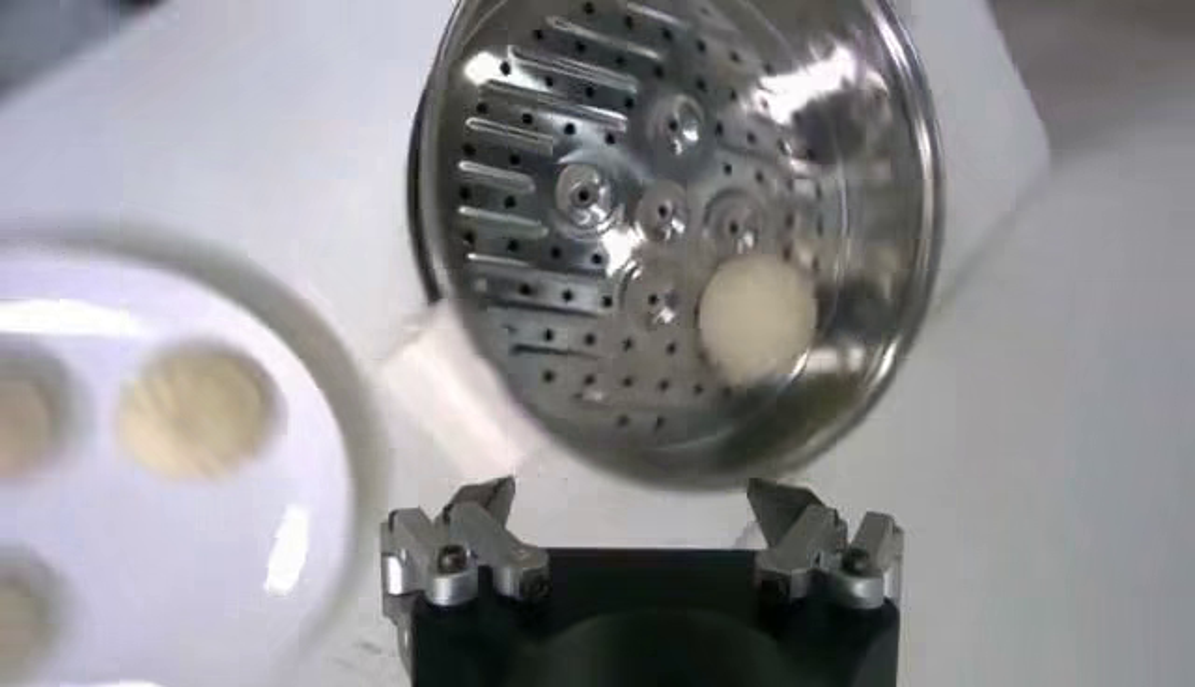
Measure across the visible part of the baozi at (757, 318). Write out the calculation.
Actual span ≈ 8.0 cm
Opposite edges: (740, 257), (775, 379)
Apparent span = sqrt((775 - 740)^2 + (379 - 257)^2) = 127 px
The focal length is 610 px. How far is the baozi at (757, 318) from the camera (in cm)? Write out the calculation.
Distance = focal length * actual span / apparent span = 610 * 8.0 / 127 = 38.4 cm
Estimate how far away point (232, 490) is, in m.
0.411
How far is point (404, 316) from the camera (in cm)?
45.4
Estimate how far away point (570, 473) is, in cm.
51.0
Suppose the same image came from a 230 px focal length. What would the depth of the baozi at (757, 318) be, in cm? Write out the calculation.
Distance = focal length * actual span / apparent span = 230 * 8.0 / 127 = 14.5 cm
